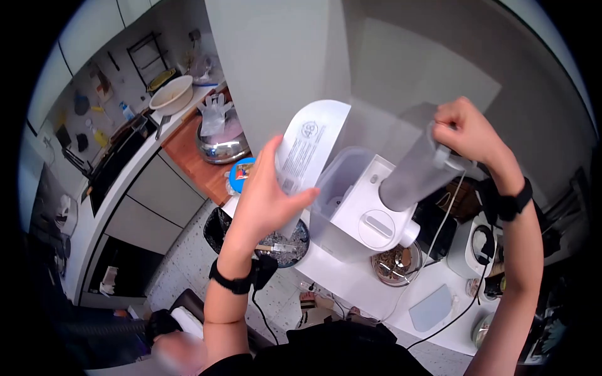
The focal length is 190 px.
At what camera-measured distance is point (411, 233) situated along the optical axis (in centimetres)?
39.3

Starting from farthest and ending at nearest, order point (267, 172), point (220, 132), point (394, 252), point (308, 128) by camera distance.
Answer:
point (220, 132), point (394, 252), point (308, 128), point (267, 172)

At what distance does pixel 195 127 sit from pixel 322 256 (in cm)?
98.7

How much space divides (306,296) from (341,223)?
1.204m

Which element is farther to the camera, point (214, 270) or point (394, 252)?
point (394, 252)

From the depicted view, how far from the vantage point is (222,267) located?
0.232 metres

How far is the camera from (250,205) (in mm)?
231

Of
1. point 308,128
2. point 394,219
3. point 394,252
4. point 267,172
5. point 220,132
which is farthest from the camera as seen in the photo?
point 220,132

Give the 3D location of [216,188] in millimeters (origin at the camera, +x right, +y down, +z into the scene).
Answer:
(-404, 3, 744)

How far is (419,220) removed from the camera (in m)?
0.705

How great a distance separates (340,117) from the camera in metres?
0.256

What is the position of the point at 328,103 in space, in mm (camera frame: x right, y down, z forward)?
(23, -122, 260)

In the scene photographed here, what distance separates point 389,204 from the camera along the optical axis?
41.6 cm

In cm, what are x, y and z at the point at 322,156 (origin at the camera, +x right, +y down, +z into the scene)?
(1.4, -4.3, 26.2)

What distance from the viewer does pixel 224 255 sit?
0.232 m

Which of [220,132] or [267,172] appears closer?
[267,172]

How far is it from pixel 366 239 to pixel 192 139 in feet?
3.277

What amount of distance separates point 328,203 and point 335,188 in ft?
0.181

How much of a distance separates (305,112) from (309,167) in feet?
0.275

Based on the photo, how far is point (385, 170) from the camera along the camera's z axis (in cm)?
46.6

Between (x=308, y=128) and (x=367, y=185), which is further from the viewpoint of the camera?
(x=367, y=185)

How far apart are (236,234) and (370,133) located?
398 mm

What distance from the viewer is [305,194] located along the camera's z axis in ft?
0.798
